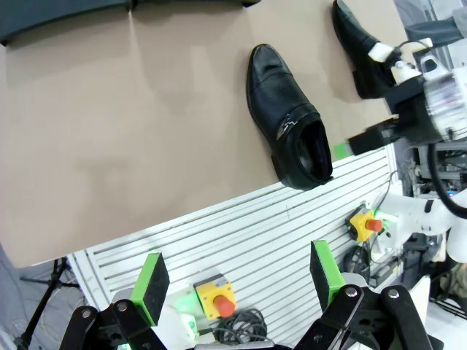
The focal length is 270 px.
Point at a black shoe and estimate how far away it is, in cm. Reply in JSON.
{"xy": [287, 119], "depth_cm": 41.8}
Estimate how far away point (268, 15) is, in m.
0.47
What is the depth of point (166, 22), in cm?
38.9
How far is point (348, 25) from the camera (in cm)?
52.3
